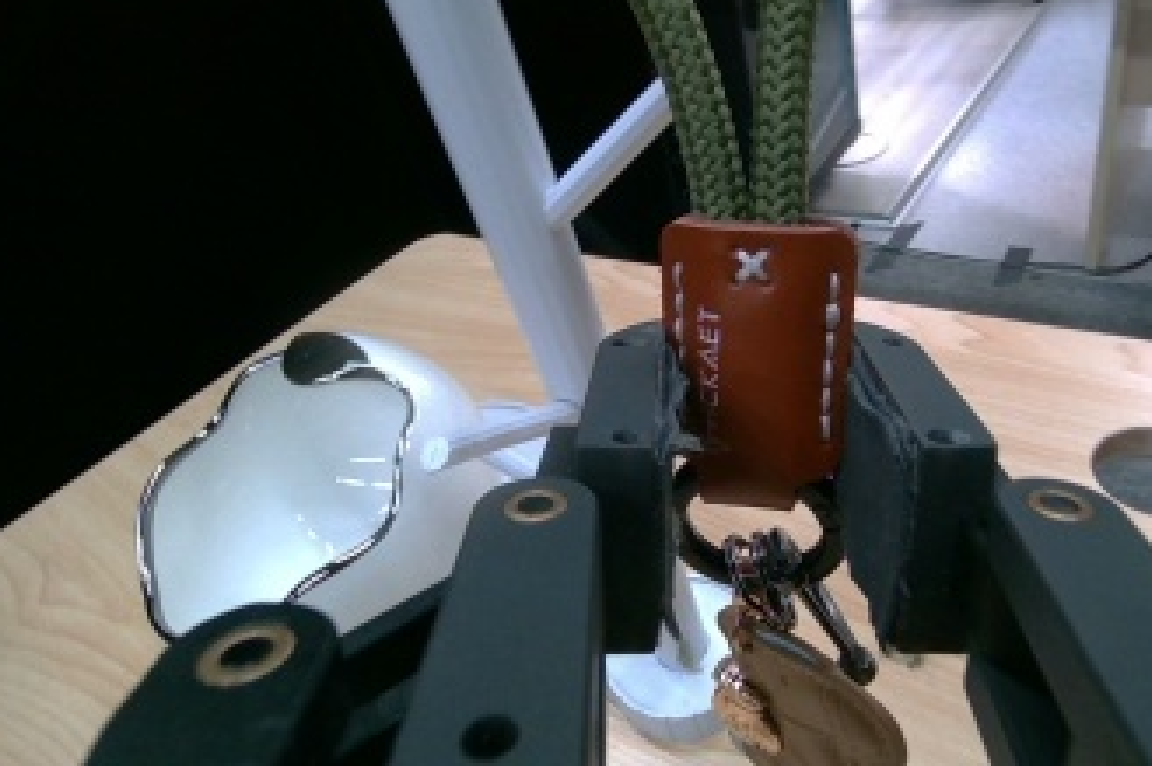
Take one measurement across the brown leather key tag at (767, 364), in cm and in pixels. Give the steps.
Actual size ≈ 1.9 cm
Edge pixels: (680, 361), (844, 367)
Size in the image = √((844 - 680)² + (367 - 361)²) = 164 px
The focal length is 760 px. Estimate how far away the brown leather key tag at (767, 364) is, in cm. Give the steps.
Depth = focal length · actual size / size in the image = 760 · 1.9 / 164 = 8.8 cm
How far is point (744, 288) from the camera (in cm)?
8.3
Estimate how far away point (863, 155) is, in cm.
199.6
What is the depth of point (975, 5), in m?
2.78
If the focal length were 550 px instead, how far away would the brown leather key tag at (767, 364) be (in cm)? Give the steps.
Depth = focal length · actual size / size in the image = 550 · 1.9 / 164 = 6.4 cm
